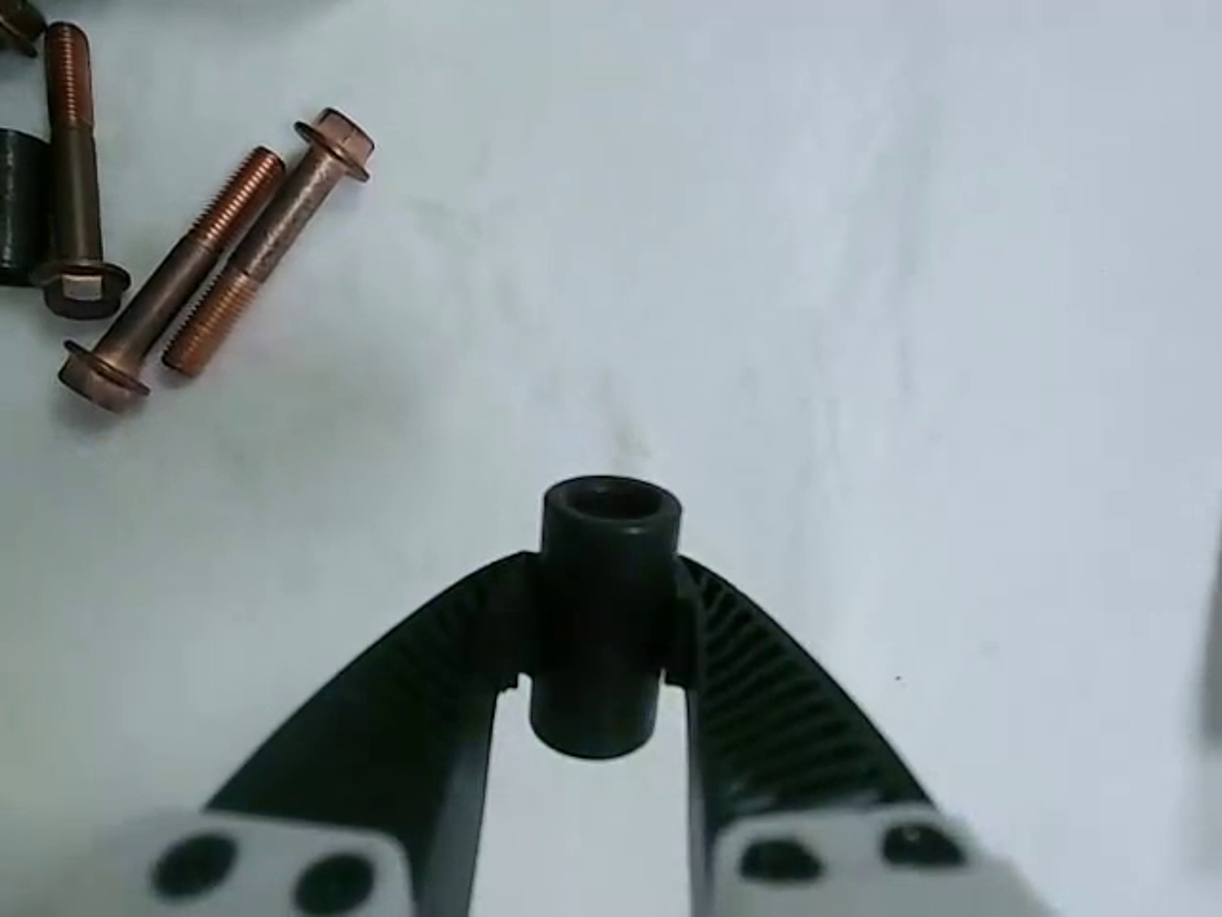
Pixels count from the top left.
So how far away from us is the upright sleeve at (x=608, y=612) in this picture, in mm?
approximately 125 mm

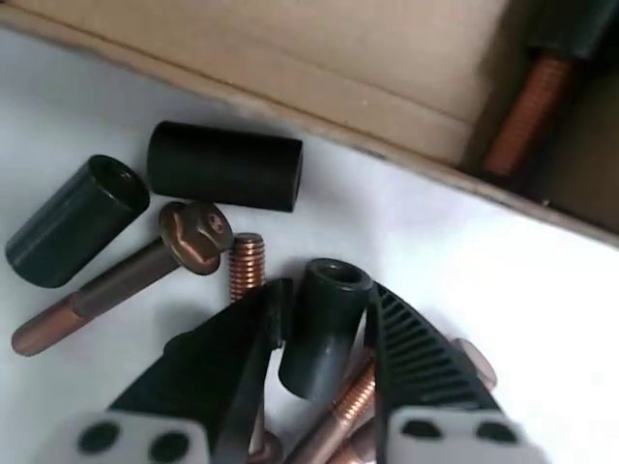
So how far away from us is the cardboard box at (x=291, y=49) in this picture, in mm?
approximately 105 mm

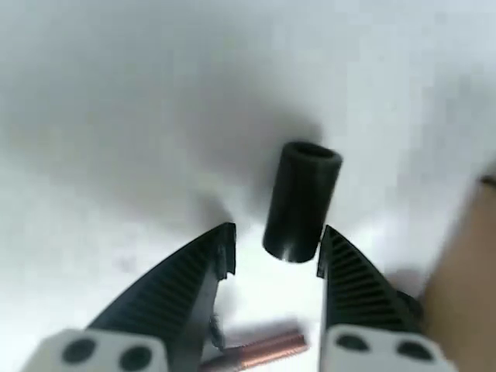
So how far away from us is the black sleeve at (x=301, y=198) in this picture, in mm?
approximately 104 mm

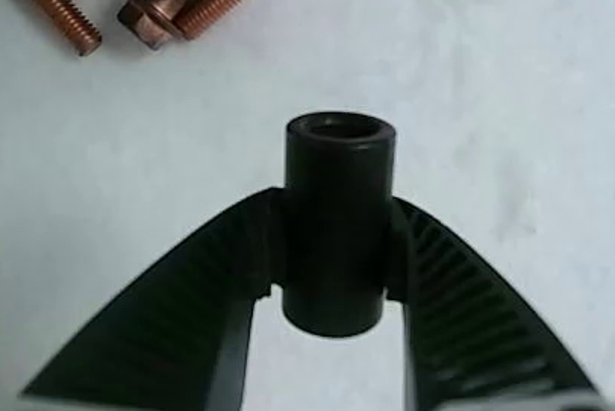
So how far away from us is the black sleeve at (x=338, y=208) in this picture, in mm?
approximately 125 mm

